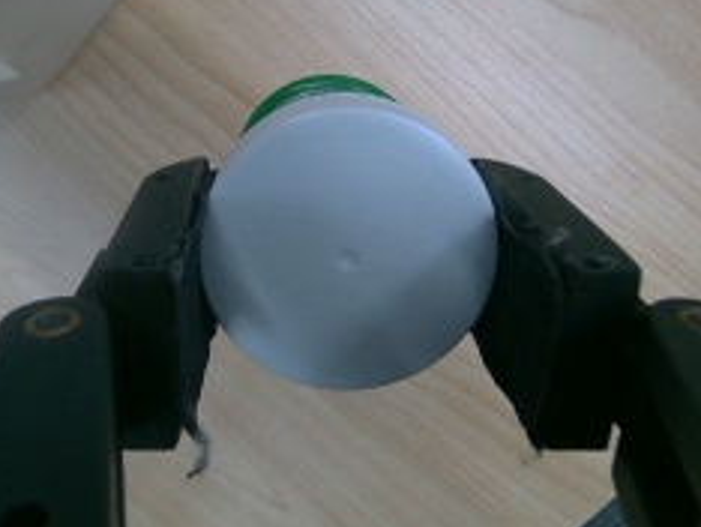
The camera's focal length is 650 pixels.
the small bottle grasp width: 40 mm.
